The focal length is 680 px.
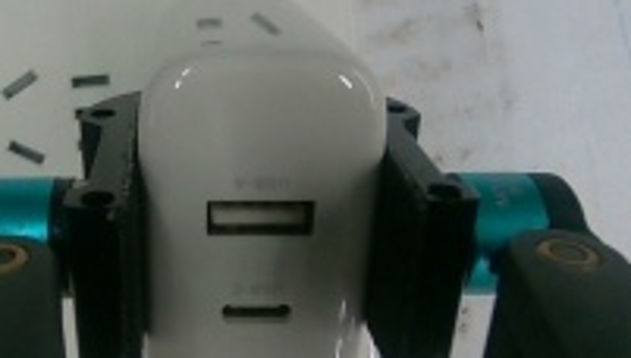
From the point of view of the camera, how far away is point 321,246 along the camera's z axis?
0.095 m

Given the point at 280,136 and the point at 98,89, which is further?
the point at 98,89

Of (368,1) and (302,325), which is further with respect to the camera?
(368,1)

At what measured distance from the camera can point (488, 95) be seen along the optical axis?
0.615 feet

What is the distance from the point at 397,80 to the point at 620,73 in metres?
0.060

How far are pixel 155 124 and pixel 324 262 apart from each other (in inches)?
1.18

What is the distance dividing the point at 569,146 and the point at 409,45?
0.167ft

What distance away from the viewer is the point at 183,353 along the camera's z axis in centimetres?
9.7

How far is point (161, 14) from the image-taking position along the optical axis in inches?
5.26

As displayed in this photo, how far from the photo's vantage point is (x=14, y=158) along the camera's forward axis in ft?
0.423

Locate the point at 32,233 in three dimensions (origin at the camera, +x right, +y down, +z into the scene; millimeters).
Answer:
(-34, 7, 78)

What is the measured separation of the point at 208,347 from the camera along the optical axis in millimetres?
97

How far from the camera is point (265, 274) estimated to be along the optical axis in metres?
0.095

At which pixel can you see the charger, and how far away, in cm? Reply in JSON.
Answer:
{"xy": [255, 233], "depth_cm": 9.2}

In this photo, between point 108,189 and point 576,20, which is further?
point 576,20

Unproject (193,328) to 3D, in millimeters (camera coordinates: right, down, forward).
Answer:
(-18, 21, 96)

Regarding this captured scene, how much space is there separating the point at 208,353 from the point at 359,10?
0.108m

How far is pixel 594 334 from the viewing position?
6.7 cm
